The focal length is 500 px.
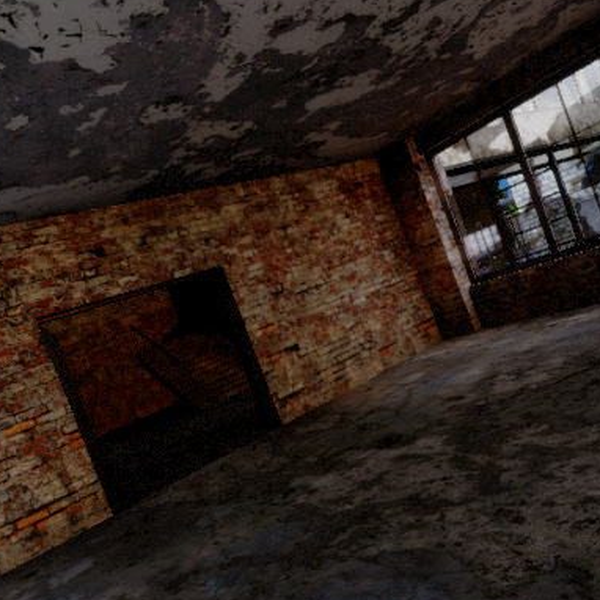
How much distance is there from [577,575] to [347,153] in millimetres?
6681

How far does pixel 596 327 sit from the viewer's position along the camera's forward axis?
5885mm

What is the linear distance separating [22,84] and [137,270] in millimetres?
2833

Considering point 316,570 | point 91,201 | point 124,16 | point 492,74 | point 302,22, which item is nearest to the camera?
point 316,570

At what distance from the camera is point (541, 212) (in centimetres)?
757

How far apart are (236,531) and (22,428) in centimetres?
257

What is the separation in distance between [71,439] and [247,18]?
157 inches

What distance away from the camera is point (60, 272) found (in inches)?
202

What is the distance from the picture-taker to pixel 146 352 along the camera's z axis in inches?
508

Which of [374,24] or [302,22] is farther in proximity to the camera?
[374,24]

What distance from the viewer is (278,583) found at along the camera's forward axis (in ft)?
8.18

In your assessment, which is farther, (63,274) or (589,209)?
(589,209)

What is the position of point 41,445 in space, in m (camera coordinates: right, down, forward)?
(-2.57, 1.44, 4.56)

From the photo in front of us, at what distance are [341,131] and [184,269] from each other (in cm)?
262

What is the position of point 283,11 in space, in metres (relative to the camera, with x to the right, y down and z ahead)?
(-0.15, -1.90, 3.63)

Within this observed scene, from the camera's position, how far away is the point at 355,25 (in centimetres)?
427

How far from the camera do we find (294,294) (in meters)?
7.05

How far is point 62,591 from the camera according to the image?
3250mm

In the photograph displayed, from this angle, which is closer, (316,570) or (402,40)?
(316,570)

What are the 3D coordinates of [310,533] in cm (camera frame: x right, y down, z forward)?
(5, 144, 298)

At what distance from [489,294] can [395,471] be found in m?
5.31

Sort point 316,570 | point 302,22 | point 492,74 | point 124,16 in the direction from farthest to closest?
point 492,74 > point 302,22 > point 124,16 > point 316,570

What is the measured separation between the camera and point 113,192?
5.34 meters
